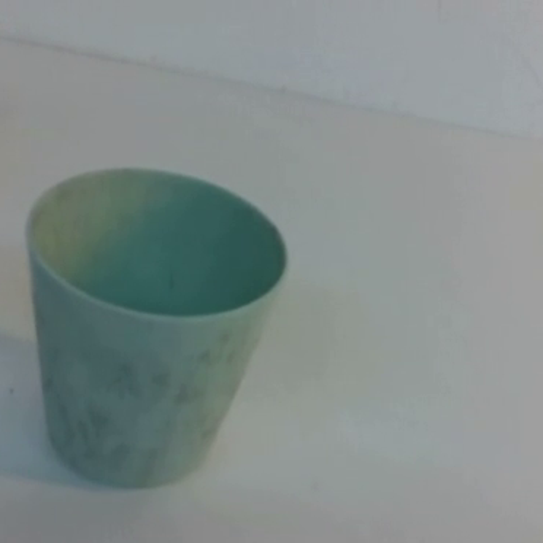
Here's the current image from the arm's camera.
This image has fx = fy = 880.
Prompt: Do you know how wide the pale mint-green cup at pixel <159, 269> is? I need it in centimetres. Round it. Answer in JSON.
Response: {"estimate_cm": 7}

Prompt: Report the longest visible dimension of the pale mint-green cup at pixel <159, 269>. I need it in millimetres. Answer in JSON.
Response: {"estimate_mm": 101}

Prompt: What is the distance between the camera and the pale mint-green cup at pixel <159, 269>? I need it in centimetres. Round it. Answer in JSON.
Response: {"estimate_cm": 30}

